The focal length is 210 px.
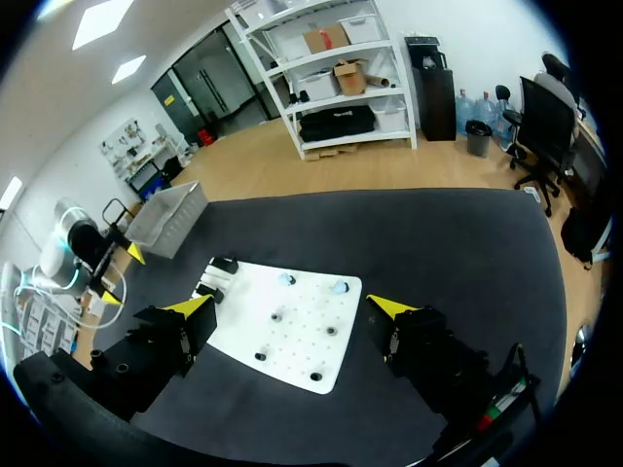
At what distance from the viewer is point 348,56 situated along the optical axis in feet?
4.420

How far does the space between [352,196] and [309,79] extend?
1.540 metres

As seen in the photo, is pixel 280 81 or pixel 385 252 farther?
pixel 280 81

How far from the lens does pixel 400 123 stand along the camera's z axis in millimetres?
1520

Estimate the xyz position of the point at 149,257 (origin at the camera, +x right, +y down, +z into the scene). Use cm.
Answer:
(-48.3, 9.8, 53.9)

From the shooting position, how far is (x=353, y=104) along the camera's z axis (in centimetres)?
174.0

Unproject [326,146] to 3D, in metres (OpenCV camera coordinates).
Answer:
(0.293, -0.837, 2.005)

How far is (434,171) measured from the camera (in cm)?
130.2

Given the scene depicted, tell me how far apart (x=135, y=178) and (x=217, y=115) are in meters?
2.128

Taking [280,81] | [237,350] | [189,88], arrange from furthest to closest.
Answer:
[189,88] > [280,81] > [237,350]

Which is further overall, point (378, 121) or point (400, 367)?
point (378, 121)

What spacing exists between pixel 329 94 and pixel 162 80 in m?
4.110

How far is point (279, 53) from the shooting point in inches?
57.97

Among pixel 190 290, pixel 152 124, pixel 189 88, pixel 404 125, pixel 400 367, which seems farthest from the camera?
pixel 152 124

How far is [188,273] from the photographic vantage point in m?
0.411

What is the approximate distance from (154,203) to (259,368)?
0.747 m

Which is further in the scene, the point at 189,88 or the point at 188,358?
the point at 189,88

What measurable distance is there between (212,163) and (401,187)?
118.35 inches

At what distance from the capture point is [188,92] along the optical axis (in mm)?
3173

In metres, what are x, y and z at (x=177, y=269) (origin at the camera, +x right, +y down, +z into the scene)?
(-0.297, 0.103, 0.440)

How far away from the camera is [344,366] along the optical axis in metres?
0.198

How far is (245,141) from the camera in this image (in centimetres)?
328.7

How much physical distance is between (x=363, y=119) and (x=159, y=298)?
6.414ft
